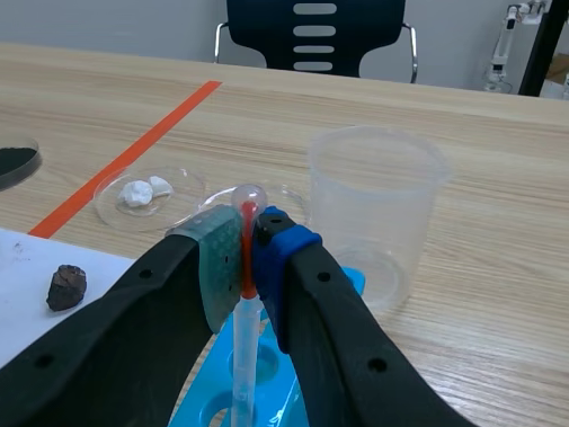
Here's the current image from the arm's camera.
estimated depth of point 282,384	0.160 m
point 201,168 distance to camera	0.410 m
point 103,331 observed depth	0.069 m
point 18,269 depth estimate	0.307 m
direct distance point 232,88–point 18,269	0.343 m
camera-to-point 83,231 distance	0.340 m
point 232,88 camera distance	0.560 m
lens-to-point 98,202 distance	0.368 m
